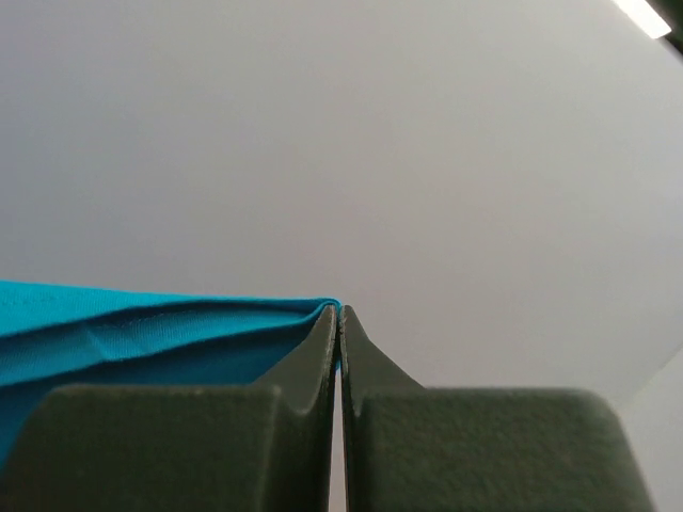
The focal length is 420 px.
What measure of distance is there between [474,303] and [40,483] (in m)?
0.449

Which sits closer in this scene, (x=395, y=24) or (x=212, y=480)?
(x=212, y=480)

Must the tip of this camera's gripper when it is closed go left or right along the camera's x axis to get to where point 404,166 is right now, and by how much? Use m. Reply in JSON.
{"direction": "right", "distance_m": 0.065}

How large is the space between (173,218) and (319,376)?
37.6cm

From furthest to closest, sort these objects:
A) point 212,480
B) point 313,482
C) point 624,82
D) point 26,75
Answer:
1. point 624,82
2. point 26,75
3. point 313,482
4. point 212,480

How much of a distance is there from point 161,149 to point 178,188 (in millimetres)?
40

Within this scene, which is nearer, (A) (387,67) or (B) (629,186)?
(A) (387,67)

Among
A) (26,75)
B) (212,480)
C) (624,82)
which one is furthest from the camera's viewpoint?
(624,82)

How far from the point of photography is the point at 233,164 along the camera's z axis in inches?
16.32

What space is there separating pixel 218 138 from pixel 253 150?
0.036m

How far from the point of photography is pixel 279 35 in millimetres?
402

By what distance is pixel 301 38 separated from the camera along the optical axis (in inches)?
15.89

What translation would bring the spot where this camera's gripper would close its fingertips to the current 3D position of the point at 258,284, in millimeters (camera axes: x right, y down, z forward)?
(-84, 5, 280)

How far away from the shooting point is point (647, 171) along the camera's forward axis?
0.447 meters

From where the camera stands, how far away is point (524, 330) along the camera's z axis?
455 millimetres

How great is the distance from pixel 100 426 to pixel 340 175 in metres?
0.402

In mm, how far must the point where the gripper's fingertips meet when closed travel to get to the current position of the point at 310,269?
283

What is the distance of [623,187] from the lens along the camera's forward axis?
44.7cm

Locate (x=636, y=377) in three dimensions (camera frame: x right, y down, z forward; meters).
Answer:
(0.338, 0.133, 0.475)

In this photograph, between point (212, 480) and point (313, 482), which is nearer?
point (212, 480)

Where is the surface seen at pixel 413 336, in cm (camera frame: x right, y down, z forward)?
(7.6, 8.1, 44.7)

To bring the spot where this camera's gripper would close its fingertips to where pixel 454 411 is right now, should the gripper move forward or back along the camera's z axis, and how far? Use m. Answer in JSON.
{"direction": "back", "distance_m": 0.117}

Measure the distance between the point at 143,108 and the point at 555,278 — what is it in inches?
18.03

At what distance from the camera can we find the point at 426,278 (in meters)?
0.440

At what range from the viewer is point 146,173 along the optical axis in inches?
16.16

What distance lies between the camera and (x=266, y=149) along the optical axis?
0.415 metres

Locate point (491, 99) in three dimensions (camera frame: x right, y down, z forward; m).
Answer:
(0.152, -0.164, 0.424)
